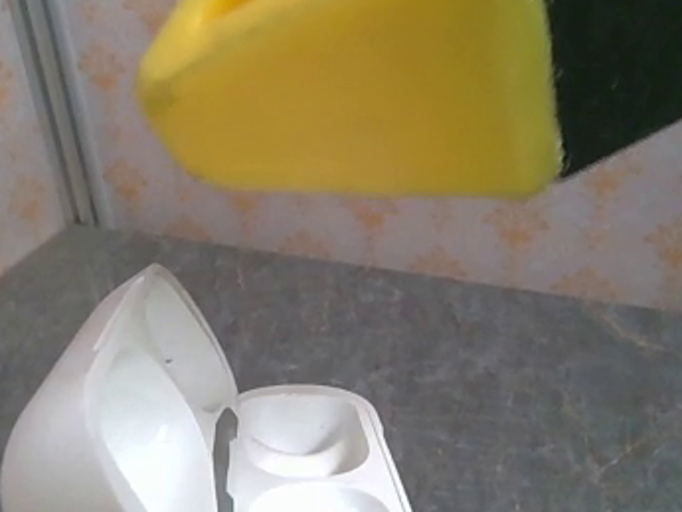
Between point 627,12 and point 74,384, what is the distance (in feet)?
0.18

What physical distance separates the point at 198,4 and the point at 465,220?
69.1 cm

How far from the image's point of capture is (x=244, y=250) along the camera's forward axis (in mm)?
777

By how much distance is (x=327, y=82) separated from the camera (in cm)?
6.9

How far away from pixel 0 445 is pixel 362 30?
0.56 meters

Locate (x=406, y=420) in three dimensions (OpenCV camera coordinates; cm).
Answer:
(4.7, 11.8, 55.0)

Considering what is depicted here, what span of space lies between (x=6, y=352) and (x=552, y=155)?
2.121 feet

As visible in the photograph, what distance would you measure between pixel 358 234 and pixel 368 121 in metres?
0.72

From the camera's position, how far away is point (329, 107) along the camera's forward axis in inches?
2.82

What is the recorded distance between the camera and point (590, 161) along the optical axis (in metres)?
0.08

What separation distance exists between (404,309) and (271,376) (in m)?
0.14

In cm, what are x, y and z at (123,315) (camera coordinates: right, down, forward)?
(-2.2, 0.6, 7.9)

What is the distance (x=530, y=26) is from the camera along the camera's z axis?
64mm

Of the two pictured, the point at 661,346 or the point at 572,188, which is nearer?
the point at 661,346

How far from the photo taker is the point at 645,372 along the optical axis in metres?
0.59

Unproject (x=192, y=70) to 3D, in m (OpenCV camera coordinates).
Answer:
(-0.013, -0.016, 0.069)

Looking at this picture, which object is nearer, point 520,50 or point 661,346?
point 520,50

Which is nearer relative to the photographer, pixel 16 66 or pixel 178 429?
pixel 178 429

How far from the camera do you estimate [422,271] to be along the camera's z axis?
0.79m

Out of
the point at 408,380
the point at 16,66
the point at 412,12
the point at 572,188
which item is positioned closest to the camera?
the point at 412,12

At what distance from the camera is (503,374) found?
59.0 centimetres

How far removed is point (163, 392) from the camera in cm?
7.7

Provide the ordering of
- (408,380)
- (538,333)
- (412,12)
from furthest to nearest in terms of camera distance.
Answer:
(538,333), (408,380), (412,12)
